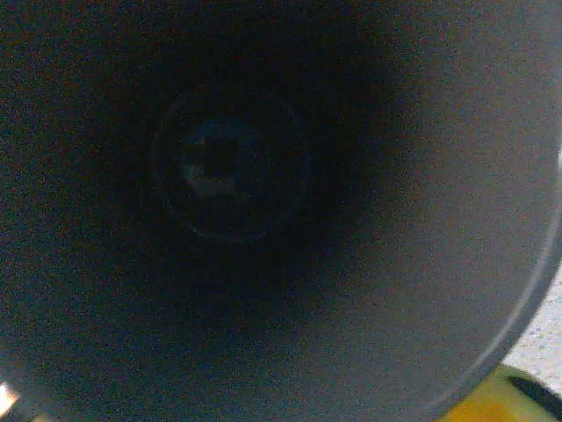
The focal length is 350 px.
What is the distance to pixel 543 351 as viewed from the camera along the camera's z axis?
0.951 ft

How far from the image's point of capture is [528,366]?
294 millimetres

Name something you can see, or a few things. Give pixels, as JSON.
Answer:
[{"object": "mug", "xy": [264, 221]}]
